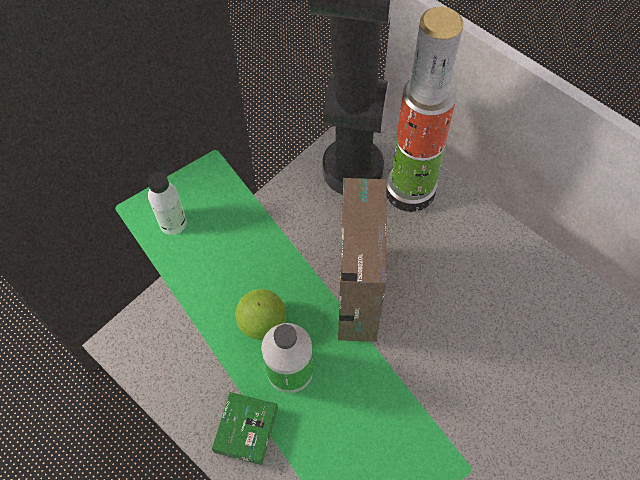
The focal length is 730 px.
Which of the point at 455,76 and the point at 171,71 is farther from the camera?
the point at 171,71

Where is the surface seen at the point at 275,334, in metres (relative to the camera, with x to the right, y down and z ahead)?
(-0.058, 0.123, 0.953)

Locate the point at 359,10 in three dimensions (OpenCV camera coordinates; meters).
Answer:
(0.042, -0.241, 0.768)

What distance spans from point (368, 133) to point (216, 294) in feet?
1.127

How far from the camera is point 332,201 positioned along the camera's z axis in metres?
1.221

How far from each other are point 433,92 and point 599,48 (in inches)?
70.31

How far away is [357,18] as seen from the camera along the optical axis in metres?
0.783

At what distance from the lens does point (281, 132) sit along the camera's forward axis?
2.336 metres

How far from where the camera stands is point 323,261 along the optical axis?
3.832 ft

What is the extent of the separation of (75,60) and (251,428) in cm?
67.7

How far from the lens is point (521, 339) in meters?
1.102

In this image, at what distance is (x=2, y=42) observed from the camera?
1090 mm

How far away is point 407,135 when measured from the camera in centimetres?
105.0

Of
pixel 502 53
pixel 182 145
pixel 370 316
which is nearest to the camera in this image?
pixel 370 316

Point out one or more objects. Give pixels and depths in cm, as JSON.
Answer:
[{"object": "box", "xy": [245, 428], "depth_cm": 101.5}, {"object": "can", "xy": [424, 124], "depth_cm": 101.1}]

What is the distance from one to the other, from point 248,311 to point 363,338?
0.583 ft

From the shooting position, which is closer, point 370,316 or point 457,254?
point 370,316

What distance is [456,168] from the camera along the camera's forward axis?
1398 mm
